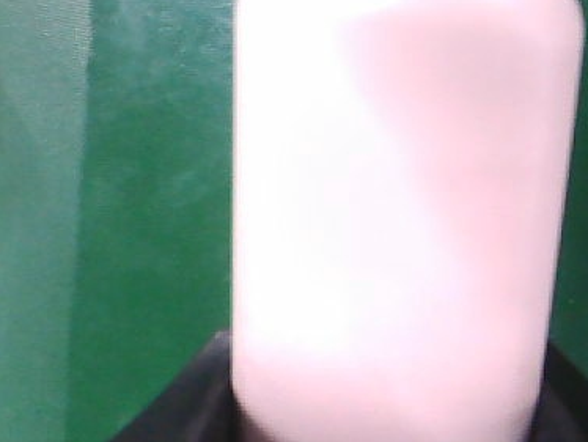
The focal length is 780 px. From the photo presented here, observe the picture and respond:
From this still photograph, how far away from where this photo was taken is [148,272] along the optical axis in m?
0.264

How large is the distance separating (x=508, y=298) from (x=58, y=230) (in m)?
0.205

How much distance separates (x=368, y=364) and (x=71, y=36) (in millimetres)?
189

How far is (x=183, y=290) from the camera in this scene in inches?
10.34

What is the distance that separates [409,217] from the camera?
86 millimetres

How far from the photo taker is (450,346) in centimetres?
9.0

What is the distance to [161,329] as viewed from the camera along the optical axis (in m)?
0.269

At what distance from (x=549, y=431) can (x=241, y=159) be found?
5.0cm

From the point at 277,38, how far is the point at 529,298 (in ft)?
0.141

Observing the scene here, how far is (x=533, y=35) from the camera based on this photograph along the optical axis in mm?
84

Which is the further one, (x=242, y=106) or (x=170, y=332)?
(x=170, y=332)

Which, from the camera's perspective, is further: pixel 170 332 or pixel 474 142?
pixel 170 332

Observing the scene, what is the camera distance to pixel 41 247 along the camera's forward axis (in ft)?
0.891

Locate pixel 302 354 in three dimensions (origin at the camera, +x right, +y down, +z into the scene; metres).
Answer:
(0.001, 0.016, 0.093)

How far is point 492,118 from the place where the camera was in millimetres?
85

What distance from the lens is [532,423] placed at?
9.9 cm

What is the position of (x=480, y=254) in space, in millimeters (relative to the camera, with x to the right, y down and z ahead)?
(21, 4, 88)

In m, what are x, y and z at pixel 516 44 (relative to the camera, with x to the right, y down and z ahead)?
(0.024, -0.019, 0.083)

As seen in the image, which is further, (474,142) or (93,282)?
(93,282)

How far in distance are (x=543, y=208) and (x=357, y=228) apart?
23mm

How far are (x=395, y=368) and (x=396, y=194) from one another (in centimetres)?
2.1
